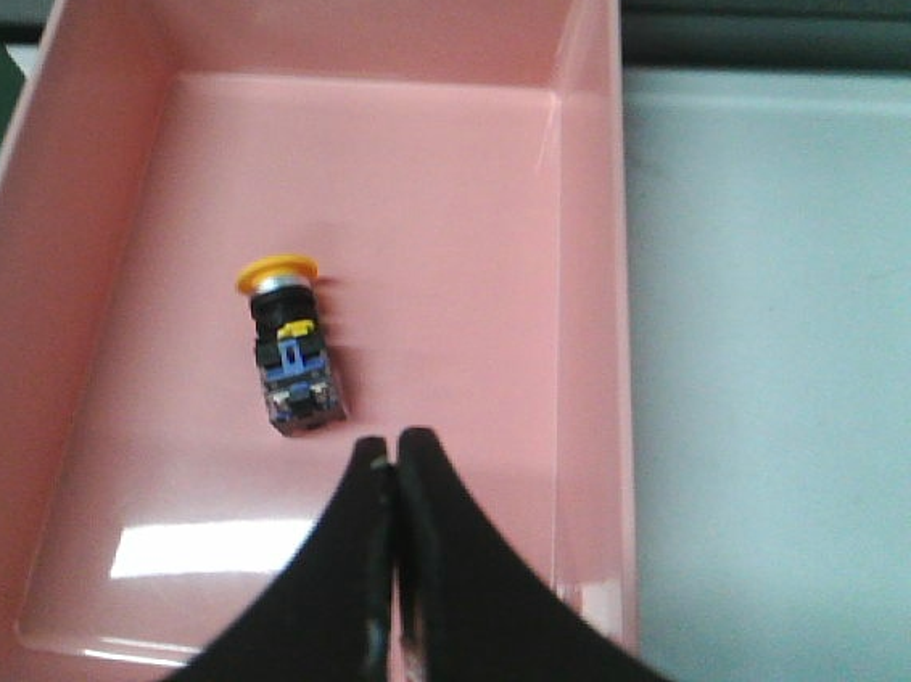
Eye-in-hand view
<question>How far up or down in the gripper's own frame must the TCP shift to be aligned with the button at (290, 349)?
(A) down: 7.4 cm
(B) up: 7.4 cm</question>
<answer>(A) down: 7.4 cm</answer>
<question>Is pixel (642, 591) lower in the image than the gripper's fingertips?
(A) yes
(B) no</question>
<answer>(A) yes</answer>
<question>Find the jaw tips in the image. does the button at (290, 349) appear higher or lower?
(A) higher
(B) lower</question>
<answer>(A) higher</answer>
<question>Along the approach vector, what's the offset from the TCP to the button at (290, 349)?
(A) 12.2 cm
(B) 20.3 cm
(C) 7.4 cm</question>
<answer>(B) 20.3 cm</answer>
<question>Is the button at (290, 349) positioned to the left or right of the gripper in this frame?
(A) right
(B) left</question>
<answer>(B) left</answer>
